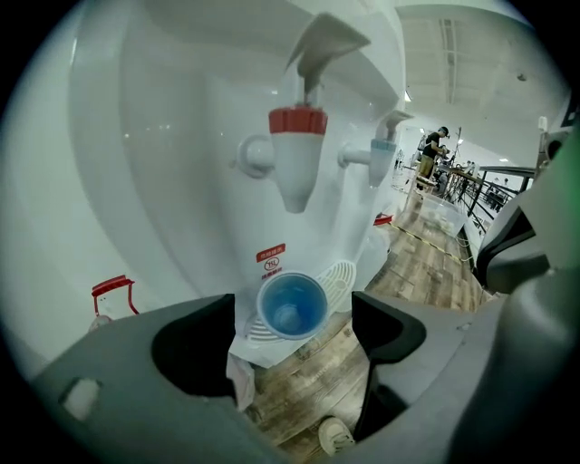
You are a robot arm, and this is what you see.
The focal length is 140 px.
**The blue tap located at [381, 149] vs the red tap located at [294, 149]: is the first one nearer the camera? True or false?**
False.

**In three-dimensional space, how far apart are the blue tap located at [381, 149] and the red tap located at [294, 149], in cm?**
10.8 cm.

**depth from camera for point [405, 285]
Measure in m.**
0.693 m.

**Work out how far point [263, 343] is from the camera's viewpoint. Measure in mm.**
146 mm.

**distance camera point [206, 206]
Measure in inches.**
2.8 in.

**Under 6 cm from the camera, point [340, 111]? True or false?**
False.

